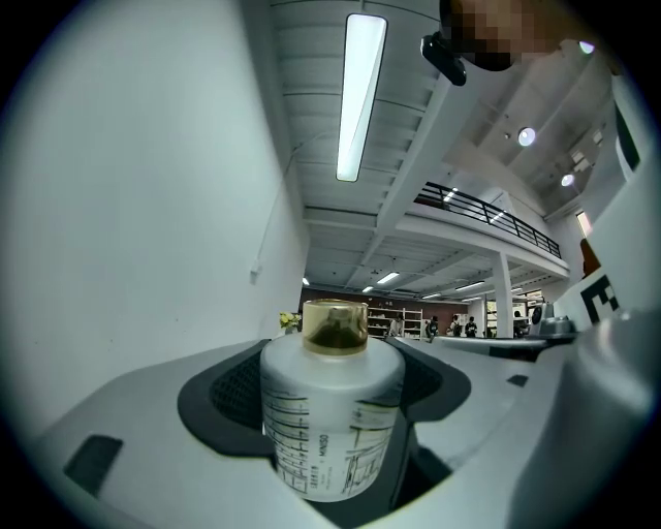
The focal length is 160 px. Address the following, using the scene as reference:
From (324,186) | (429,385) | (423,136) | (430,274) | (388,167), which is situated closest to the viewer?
(429,385)

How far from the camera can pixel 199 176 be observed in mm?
434

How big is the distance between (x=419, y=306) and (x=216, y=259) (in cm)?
588.6

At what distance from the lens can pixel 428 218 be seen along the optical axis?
2104mm

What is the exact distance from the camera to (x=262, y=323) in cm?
124.2

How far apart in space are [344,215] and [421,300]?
4596 mm

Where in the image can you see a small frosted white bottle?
(334, 415)

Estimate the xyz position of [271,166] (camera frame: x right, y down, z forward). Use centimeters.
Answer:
(-42.3, -71.2, 97.9)

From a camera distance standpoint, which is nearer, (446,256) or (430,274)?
(446,256)

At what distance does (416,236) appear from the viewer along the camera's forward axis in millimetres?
2146

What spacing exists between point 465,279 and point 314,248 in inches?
183.29

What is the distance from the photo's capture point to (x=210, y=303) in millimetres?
600

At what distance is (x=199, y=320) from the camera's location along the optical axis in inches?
21.01

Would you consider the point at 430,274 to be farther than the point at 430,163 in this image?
Yes

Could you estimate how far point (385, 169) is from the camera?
4.771 ft

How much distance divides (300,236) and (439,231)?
6.927 feet

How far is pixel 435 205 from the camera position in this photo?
2.360 m

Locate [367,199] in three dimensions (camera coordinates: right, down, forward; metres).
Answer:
(0.494, -0.868, 1.947)
